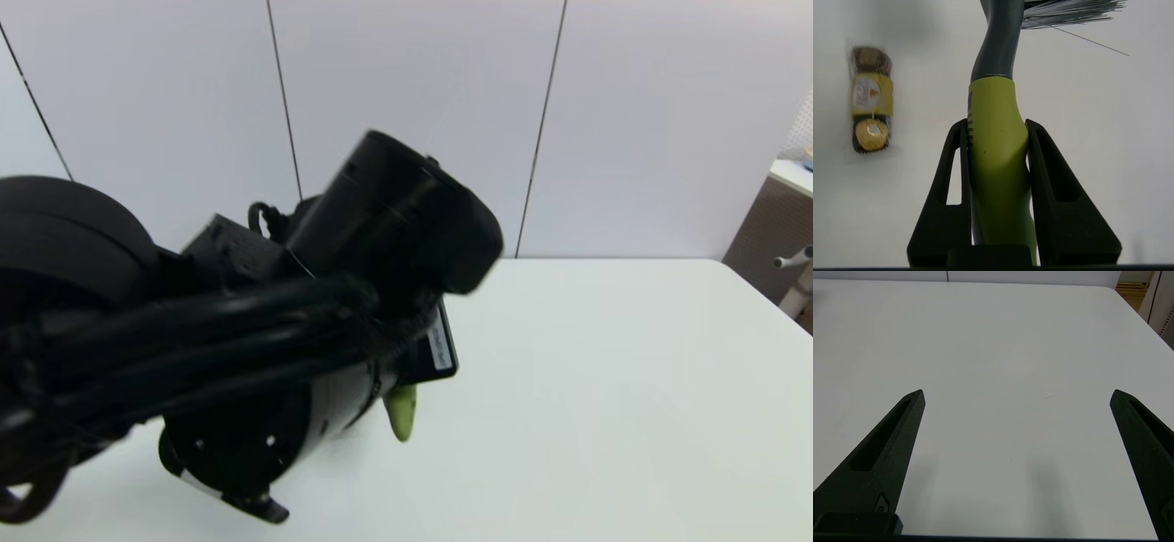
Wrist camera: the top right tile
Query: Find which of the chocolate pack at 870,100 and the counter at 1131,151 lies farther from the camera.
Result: counter
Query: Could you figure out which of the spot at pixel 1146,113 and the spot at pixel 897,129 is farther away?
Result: spot at pixel 1146,113
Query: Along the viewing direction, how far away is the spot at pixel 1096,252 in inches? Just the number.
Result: 2.4
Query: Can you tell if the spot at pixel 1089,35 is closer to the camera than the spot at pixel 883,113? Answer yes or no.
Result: no
